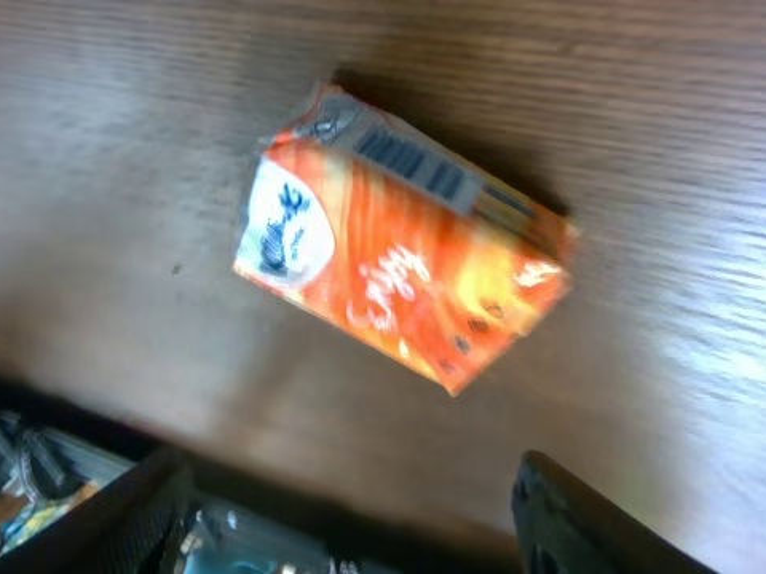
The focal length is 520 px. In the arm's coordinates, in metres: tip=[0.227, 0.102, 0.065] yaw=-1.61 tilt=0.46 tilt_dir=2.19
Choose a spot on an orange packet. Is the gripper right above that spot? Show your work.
Orange packet: pixel (393, 239)
Going straight down, the gripper lands at: (422, 303)
Offset right in the image ≈ -0.009 m
Offset up in the image ≈ 0.017 m
Image right, in the arm's axes = (cos(yaw), sin(yaw)) = (cos(-1.61), sin(-1.61)) = (-0.039, -0.999)
Image up, in the arm's axes = (-sin(yaw), cos(yaw)) = (0.999, -0.039)
Move = offset right · image right + offset up · image up = -0.009 · (-0.039, -0.999) + 0.017 · (0.999, -0.039) = (0.017, 0.008) m
Goal = tip + move = (0.227, 0.102) + (0.017, 0.008) = (0.244, 0.110) m
Length of the move = √(0.017² + 0.008²) = 0.019 m
Lined up (within 0.02 m)? 0.019 < 0.02, so yes
